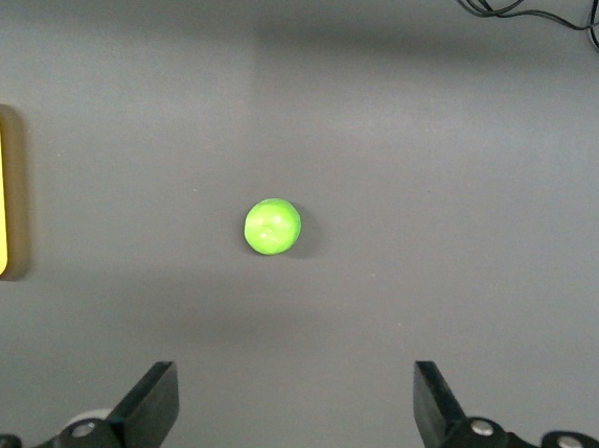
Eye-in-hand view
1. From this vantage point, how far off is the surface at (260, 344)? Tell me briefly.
Approximately 630 millimeters.
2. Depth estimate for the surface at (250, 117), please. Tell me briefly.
The surface at (250, 117) sits about 585 millimeters away.
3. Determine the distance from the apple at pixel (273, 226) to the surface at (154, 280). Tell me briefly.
227 millimeters
